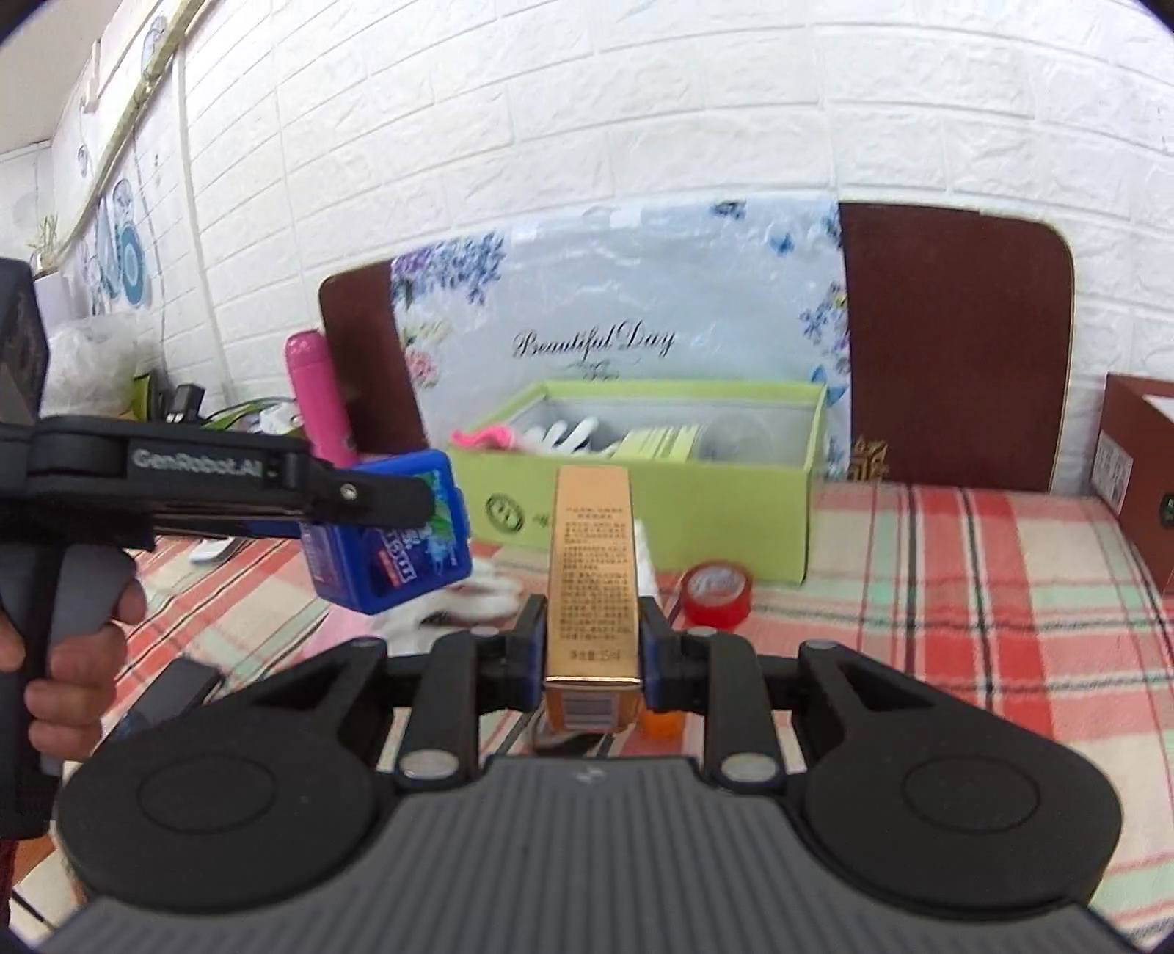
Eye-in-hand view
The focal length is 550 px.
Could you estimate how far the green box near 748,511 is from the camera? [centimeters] 32.8 centimeters
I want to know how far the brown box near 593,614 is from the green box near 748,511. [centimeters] 22.4 centimeters
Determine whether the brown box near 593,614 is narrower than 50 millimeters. yep
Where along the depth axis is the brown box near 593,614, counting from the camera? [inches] 5.0 inches
